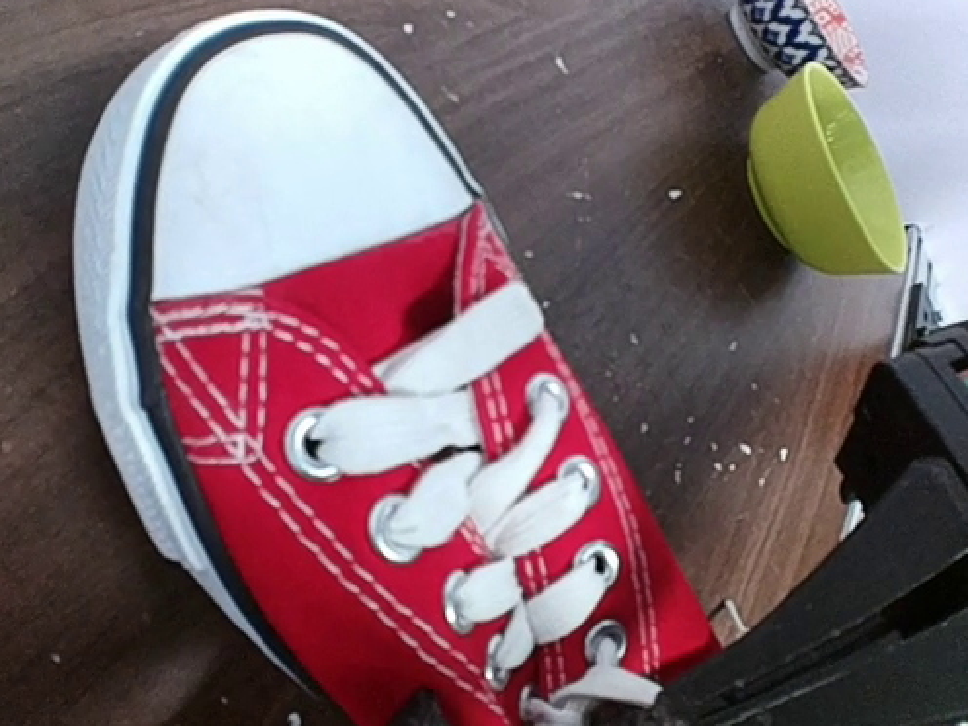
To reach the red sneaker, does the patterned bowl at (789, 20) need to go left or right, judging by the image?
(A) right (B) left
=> B
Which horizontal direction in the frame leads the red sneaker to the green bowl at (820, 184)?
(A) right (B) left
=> A
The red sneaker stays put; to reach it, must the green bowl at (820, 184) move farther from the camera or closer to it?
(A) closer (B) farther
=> A
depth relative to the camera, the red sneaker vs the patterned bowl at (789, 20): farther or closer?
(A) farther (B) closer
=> B
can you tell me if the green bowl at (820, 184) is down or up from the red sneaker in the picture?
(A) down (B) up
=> B
